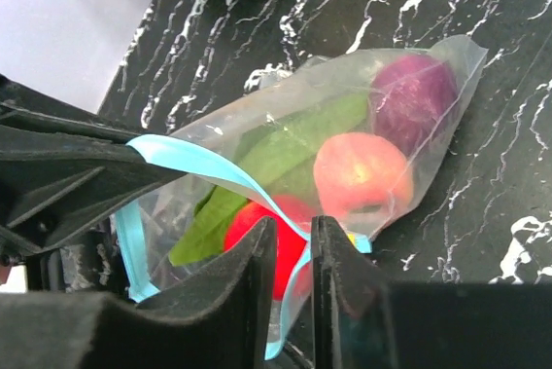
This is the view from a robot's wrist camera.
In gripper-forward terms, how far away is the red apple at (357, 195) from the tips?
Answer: Roughly 0.08 metres
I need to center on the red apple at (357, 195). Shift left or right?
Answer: Right
